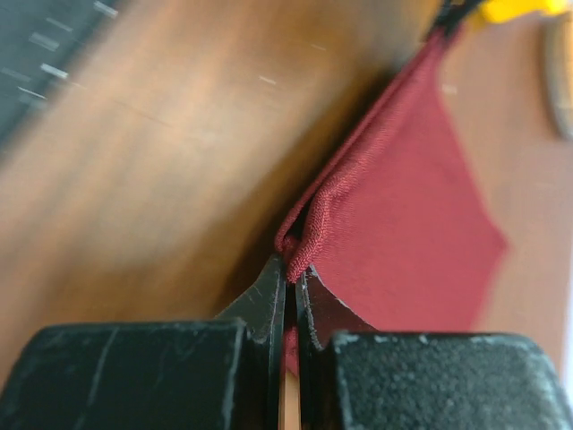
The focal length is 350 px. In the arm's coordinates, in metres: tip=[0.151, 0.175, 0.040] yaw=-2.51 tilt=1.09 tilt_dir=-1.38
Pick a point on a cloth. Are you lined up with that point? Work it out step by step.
Cloth: pixel (398, 237)
Going straight down, the gripper lands at: (245, 259)
Error right in the picture ≈ 0.124 m
Error up in the picture ≈ 0.011 m
Picture right, in the arm's axes = (cos(yaw), sin(yaw)) = (cos(-2.51), sin(-2.51)) = (-0.807, -0.590)
Picture up, in the arm's axes = (-sin(yaw), cos(yaw)) = (0.590, -0.807)
Move = error right × picture right + error up × picture up = 0.124 × (-0.807, -0.590) + 0.011 × (0.590, -0.807) = (-0.094, -0.082) m
New position = tip + move = (0.151, 0.175) + (-0.094, -0.082) = (0.057, 0.093) m
Distance to move = √((-0.094)² + (-0.082)²) = 0.125 m
Lined up (within 0.02 m)? 0.125 ≥ 0.02, so no
